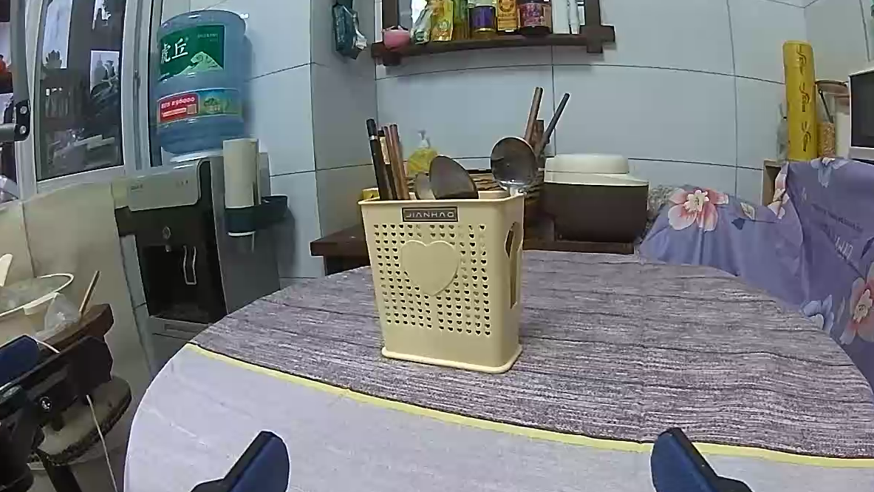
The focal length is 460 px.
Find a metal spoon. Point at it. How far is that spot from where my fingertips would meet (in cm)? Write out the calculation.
Where the fingertips would meet: at (473, 429), depth ~ 12.9 cm
Metal spoon: at (511, 162), depth ~ 37.6 cm
Ahead = object depth - fingertip depth = 37.6 - 12.9 = 24.7 cm
Right of the fingertips ~ 3.5 cm
Down from the fingertips ~ -15.8 cm
Straight-line distance = sqrt(ahead**2 + right**2 + down**2) = sqrt(24.7**2 + 3.5**2 + (-15.8)**2) = 29.5 cm
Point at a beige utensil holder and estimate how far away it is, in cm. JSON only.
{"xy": [445, 263], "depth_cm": 38.6}
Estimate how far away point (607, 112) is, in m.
1.268
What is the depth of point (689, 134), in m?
1.224
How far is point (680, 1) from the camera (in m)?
1.082
